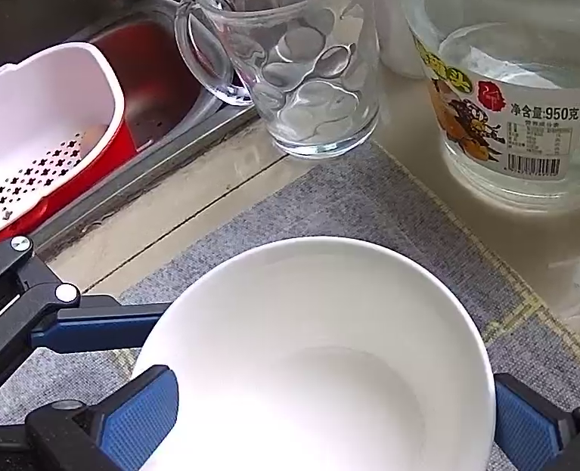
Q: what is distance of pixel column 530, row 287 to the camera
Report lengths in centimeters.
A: 21.5 centimeters.
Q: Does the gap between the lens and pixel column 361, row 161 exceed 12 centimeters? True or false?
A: True.
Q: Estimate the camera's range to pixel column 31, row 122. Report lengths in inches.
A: 17.8 inches.
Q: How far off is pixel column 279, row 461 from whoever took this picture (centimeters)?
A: 15.0 centimeters.
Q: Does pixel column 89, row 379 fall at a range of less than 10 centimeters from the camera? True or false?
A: False.
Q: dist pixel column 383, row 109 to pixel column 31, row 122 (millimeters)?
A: 321 millimeters.
